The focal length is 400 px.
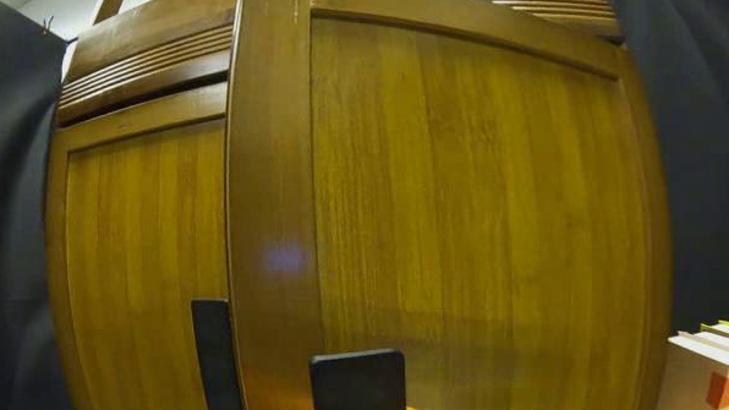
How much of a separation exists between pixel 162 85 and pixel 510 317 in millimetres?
354

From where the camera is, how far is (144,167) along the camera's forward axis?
0.309 metres

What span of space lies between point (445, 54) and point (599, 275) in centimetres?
15.9

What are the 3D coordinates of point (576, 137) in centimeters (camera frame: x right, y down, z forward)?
(12.1, -4.5, 19.8)

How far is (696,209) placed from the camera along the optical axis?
0.699m

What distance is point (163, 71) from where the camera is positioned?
1.054 ft

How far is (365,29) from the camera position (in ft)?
0.562

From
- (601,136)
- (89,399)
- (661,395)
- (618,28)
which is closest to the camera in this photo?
(601,136)

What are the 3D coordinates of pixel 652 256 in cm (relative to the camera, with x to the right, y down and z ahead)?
(19.1, 3.5, 20.7)

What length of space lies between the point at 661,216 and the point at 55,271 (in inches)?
21.33

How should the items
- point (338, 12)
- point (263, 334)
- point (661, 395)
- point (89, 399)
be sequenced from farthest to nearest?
point (661, 395) → point (89, 399) → point (338, 12) → point (263, 334)

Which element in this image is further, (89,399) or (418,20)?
(89,399)

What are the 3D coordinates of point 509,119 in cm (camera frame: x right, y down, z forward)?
(7.3, -5.0, 18.6)

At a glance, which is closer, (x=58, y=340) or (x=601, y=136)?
(x=601, y=136)

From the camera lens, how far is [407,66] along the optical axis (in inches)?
6.86

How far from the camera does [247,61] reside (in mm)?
153

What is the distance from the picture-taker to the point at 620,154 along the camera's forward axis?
20.6 centimetres

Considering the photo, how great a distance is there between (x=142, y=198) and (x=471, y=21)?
298 millimetres

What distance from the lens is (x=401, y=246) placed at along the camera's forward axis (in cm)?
16.3

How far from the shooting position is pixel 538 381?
16.9 cm

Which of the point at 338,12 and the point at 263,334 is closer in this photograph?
the point at 263,334

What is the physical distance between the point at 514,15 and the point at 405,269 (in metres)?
0.178

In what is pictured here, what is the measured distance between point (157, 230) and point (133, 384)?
0.573 feet
